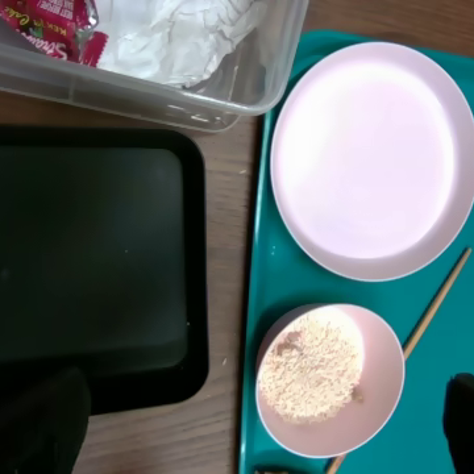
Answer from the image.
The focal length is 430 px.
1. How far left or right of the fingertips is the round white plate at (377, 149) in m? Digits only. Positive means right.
0.089
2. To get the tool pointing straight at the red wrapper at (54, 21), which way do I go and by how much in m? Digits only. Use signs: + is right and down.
[-0.118, -0.077]
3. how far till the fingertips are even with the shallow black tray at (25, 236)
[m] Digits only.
0.188
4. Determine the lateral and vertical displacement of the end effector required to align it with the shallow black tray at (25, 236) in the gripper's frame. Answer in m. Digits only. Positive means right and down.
[-0.164, 0.053]
